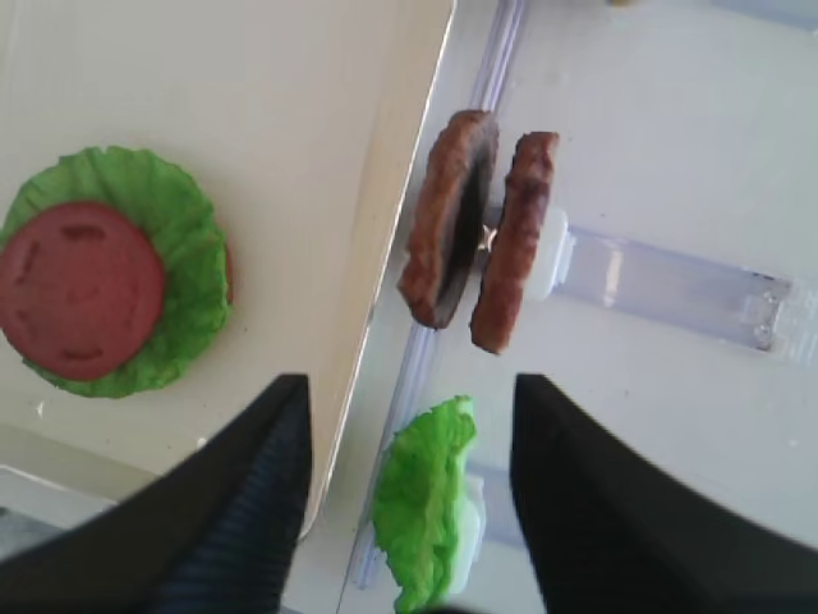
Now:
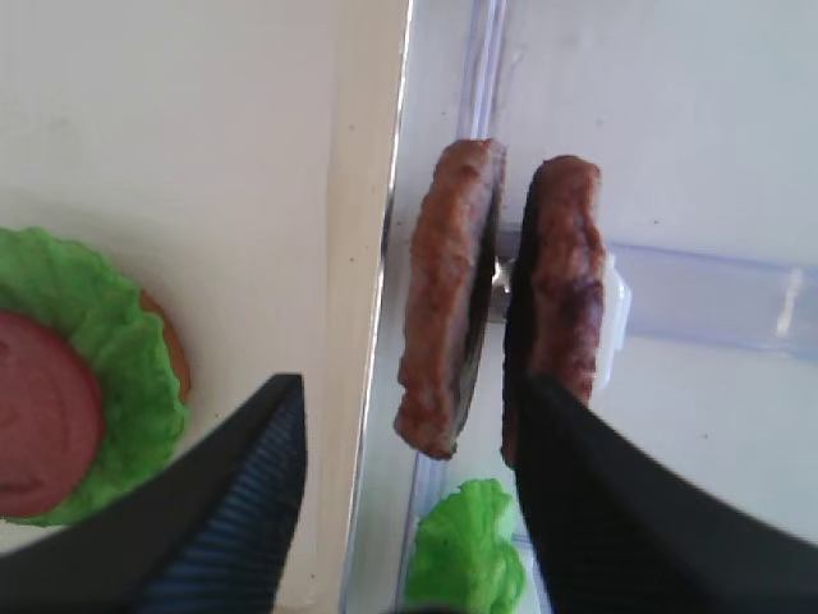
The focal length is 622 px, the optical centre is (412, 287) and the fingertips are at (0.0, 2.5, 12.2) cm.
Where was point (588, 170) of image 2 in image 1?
[551, 133]
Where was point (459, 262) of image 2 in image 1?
[459, 164]
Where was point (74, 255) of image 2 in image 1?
[171, 174]
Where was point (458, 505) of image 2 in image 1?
[428, 423]
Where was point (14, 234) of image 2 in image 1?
[131, 153]
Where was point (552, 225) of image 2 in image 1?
[522, 153]
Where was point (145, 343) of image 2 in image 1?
[209, 250]
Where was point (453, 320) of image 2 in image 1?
[449, 199]
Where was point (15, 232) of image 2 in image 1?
[133, 151]
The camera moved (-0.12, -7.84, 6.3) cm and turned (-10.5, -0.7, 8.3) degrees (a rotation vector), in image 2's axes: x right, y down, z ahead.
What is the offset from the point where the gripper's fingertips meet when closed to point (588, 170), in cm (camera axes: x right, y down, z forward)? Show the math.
Match in image 1: (551, 133)
Lens distortion: small
Without the rotation = (551, 133) rotated by (10.5, 0.7, -8.3) degrees = (535, -17)
Parallax in y = -17 − 170 = -187 px
Pixels from centre = -17 − 287 = -304 px
Depth = (focal length × move down − pixels from centre × move ahead) ÷ parallax = (622 × (-7.84) − (-304) × 6.3) ÷ (-187) = (-4876.48 − (-1915.2)) ÷ (-187) = -2961.28 ÷ (-187) = 15.8 cm
Right of the camera = (x − centre x) × depth ÷ focal length = (588 − 412) × 15.8 ÷ 622 = 4.5 cm
Down from the camera = (y − centre y) × depth ÷ focal length = (170 − 287) × 15.8 ÷ 622 = -3.0 cm
Offset = (right, down, depth) − fingertips = (4.5, -3.0, 15.8) − (0.0, 2.5, 12.2) = (4.5, -5.5, 3.6) cm
Between the fingers? no
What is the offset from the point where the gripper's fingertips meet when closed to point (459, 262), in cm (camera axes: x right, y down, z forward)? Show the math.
Match in image 1: (459, 164)
Lens distortion: small
Without the rotation = (459, 164) rotated by (10.5, 0.7, -8.3) degrees = (442, 33)
Parallax in y = 33 − 262 = -229 px
Pixels from centre = 33 − 287 = -254 px
Depth = (focal length × move down − pixels from centre × move ahead) ÷ parallax = (622 × (-7.84) − (-254) × 6.3) ÷ (-229) = (-4876.48 − (-1600.2)) ÷ (-229) = -3276.28 ÷ (-229) = 14.3 cm
Right of the camera = (x − centre x) × depth ÷ focal length = (459 − 412) × 14.3 ÷ 622 = 1.1 cm
Down from the camera = (y − centre y) × depth ÷ focal length = (262 − 287) × 14.3 ÷ 622 = -0.6 cm
Offset = (right, down, depth) − fingertips = (1.1, -0.6, 14.3) − (0.0, 2.5, 12.2) = (1.1, -3.1, 2.1) cm
Between the fingers? no
